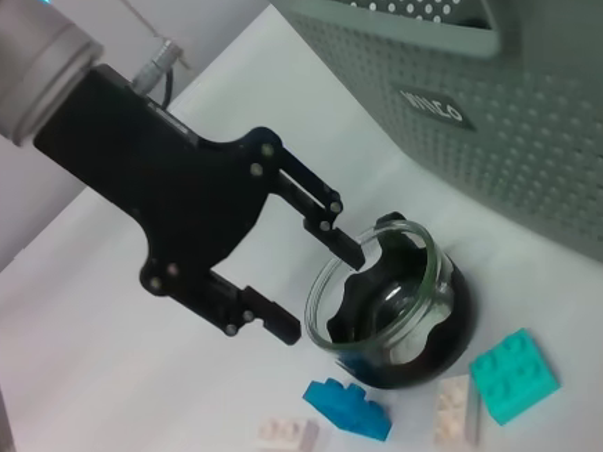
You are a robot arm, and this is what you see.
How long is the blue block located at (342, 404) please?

4.1 centimetres.

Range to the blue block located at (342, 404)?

39.2 centimetres.

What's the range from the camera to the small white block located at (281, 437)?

43.0 centimetres.

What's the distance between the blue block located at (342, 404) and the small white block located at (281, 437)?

5.8 centimetres.

